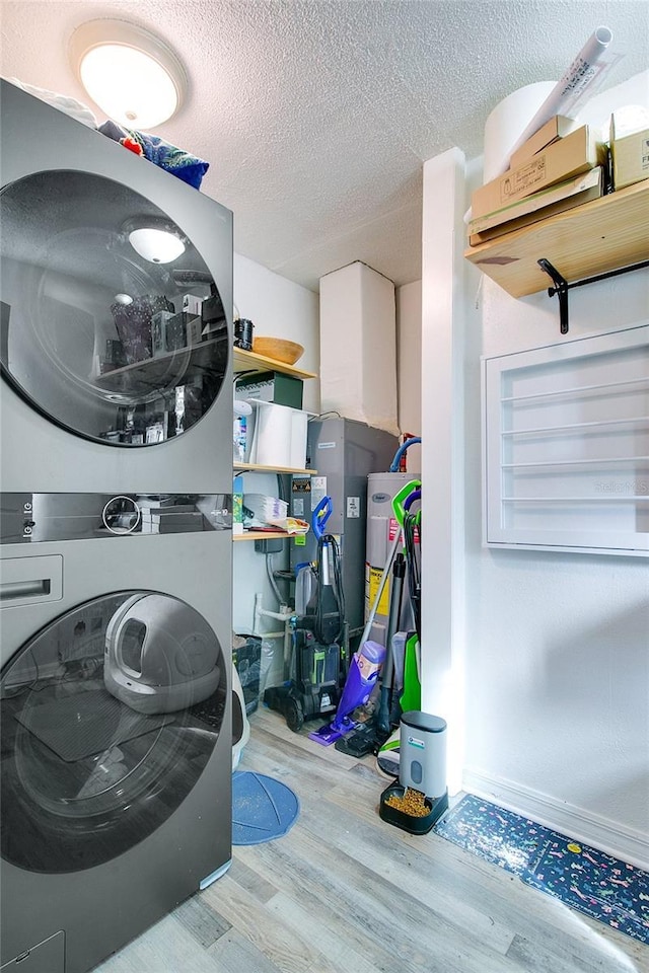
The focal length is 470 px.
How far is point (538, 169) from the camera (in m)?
1.293
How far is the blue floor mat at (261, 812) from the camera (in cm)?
169.6
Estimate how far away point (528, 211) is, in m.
1.323
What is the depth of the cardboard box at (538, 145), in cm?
130.4
